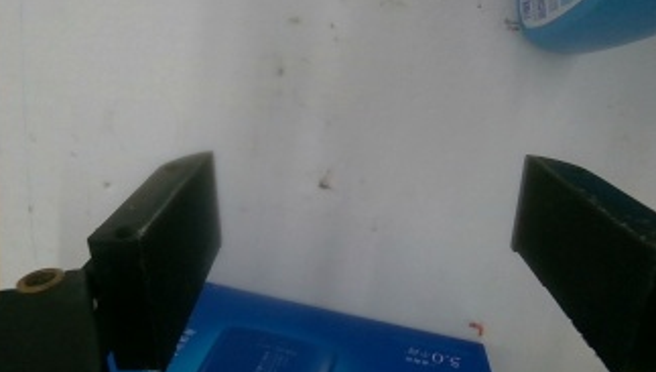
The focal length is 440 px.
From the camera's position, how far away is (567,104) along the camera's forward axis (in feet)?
0.818

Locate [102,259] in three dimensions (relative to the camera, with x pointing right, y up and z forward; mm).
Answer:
(-37, -12, 72)

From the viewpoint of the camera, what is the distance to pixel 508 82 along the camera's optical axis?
0.824 ft

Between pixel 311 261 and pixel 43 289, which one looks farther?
pixel 311 261

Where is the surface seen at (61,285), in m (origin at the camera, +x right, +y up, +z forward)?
(-0.042, -0.016, 0.069)

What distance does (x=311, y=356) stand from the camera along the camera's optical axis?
25.0 cm

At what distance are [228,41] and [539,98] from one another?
189 mm

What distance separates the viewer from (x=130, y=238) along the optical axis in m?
0.072

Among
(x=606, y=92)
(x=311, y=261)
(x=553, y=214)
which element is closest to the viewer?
(x=553, y=214)

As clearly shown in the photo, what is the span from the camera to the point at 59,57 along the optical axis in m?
0.293

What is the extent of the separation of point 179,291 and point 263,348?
0.177m

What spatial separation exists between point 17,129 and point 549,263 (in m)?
0.351

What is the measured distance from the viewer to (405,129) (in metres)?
0.267

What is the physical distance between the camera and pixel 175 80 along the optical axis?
28.3cm

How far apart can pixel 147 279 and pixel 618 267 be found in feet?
0.255

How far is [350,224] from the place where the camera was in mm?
286

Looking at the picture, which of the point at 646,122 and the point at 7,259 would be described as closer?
the point at 646,122

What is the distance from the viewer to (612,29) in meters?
0.156

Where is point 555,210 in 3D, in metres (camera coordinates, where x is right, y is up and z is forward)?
(0.046, -0.005, 0.089)

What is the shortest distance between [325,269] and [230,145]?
4.06 inches

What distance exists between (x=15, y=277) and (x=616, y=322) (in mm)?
398

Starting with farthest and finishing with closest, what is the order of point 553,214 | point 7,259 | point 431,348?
point 7,259
point 431,348
point 553,214

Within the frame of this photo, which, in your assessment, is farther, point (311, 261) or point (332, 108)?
point (311, 261)
